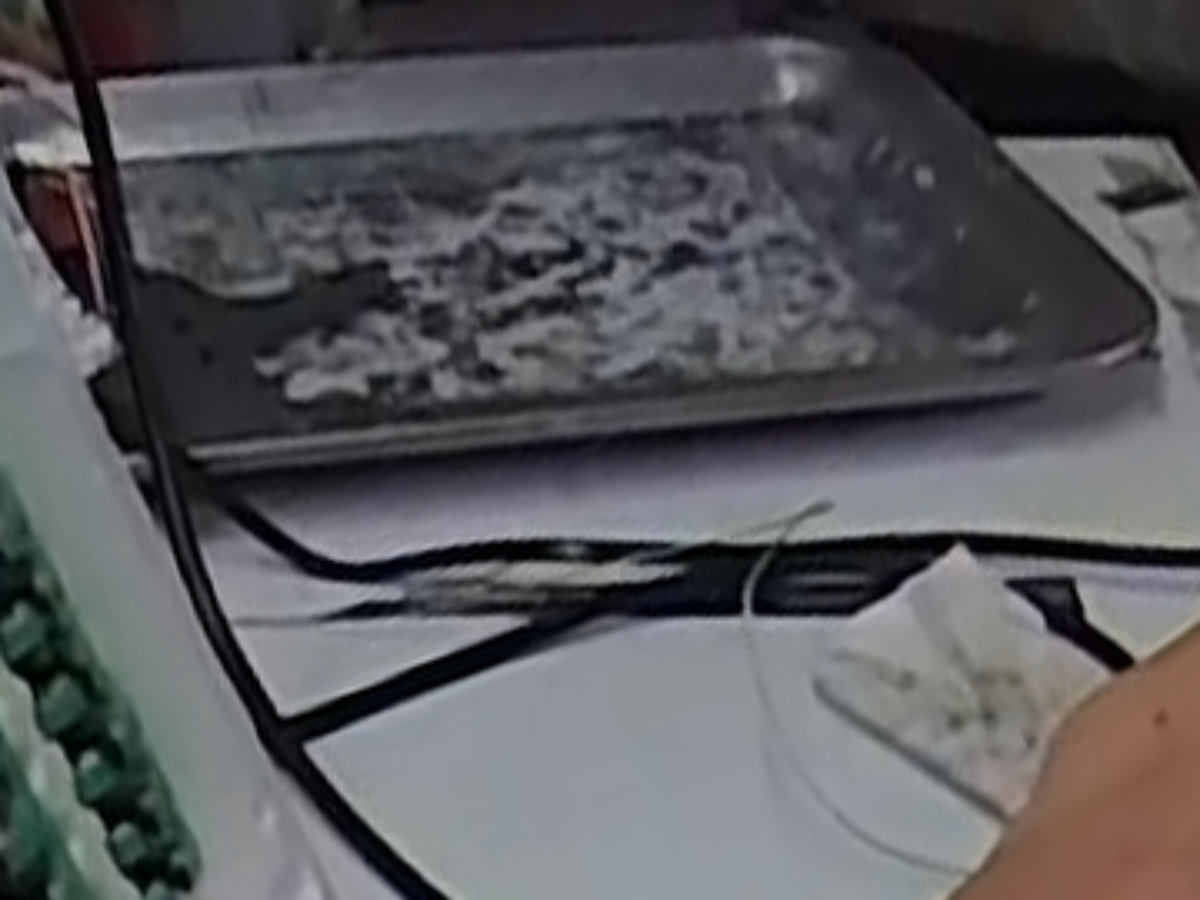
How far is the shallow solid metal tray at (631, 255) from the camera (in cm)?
66.2
